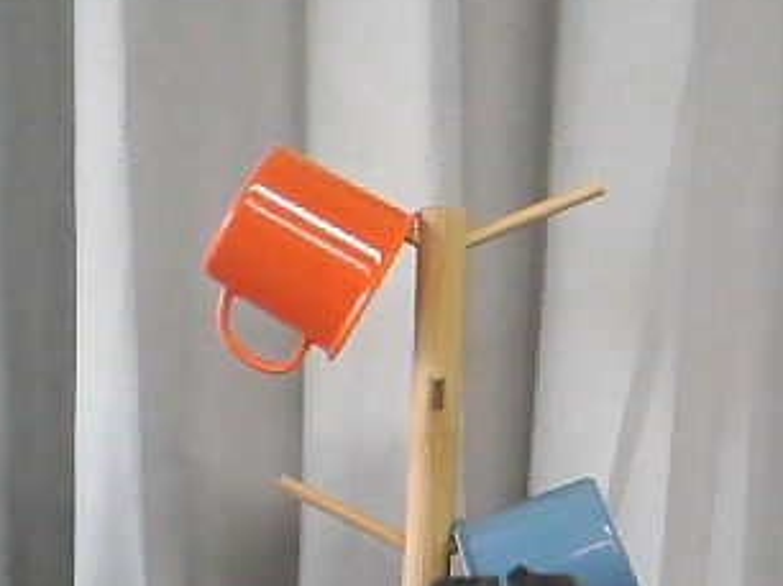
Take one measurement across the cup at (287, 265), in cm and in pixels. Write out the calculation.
Physical size ~ 6.5 cm
Edge pixels: (221, 230), (363, 306)
Size in the image = sqrt((363 - 221)**2 + (306 - 230)**2) = 161 px
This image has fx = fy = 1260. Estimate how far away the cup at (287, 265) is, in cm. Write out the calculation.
Distance from the camera = focal length * physical size / size in the image = 1260 * 6.5 / 161 = 50.9 cm
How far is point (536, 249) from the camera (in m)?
0.702
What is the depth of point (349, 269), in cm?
49.7
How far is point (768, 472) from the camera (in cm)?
69.7
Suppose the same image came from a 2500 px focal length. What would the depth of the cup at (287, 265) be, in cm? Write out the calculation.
Distance from the camera = focal length * physical size / size in the image = 2500 * 6.5 / 161 = 100.9 cm
